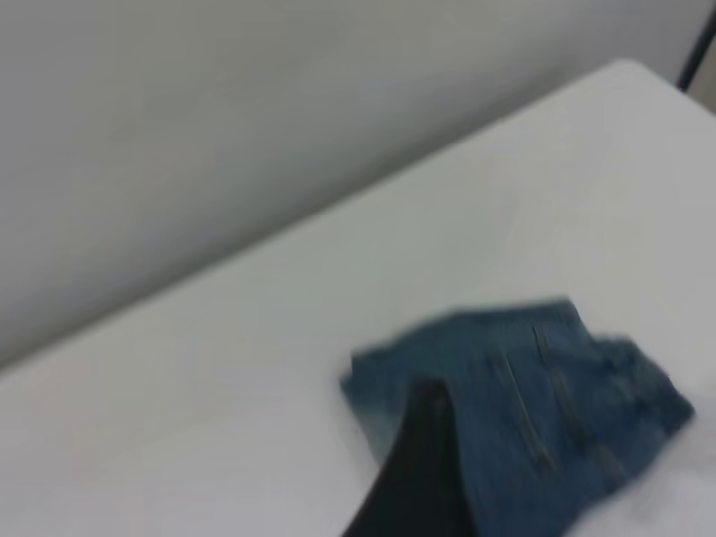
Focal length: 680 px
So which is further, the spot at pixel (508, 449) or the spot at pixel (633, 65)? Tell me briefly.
The spot at pixel (633, 65).
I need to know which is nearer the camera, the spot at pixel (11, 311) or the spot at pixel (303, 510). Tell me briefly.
The spot at pixel (303, 510) is nearer the lens.
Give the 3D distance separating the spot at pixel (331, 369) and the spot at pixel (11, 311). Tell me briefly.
Close to 0.356 m.
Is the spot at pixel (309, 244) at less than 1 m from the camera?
Yes
